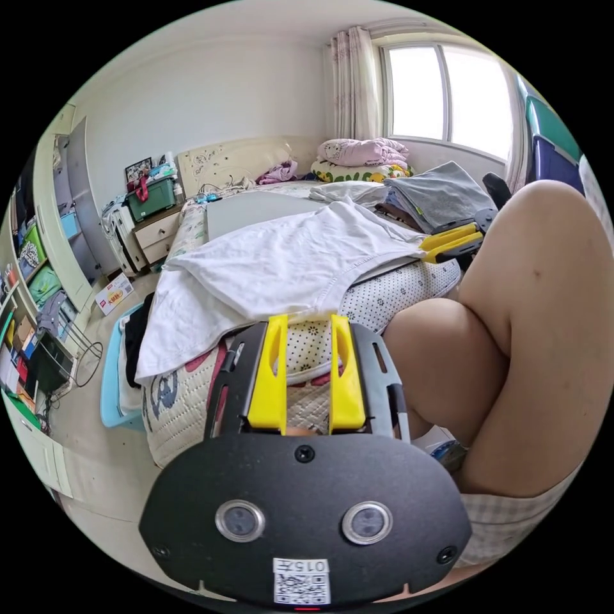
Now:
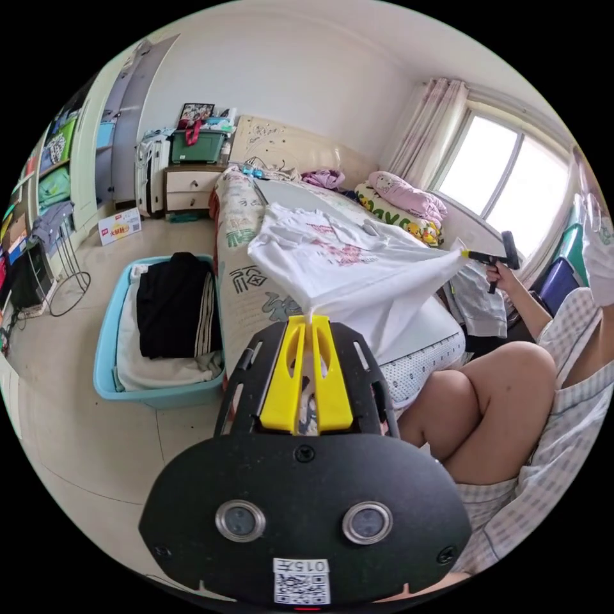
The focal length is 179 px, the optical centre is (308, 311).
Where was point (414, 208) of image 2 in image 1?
[369, 159]
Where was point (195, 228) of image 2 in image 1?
hidden
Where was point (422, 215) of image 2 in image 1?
[380, 162]
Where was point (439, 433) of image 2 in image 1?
[433, 408]
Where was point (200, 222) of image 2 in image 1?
hidden
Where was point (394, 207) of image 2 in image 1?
[351, 168]
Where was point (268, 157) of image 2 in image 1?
[218, 179]
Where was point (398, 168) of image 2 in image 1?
[345, 131]
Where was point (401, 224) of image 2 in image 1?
[363, 179]
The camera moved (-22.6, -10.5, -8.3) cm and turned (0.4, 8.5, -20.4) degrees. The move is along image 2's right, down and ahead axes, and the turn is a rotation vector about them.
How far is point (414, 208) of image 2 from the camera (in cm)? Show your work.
Same point in image 1: (369, 159)
Lens distortion: too large to triangulate
Depth ≈ 137.6 cm
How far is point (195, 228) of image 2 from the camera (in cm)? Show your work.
Same point in image 1: hidden, so can't triangulate
Depth ≈ 143.5 cm
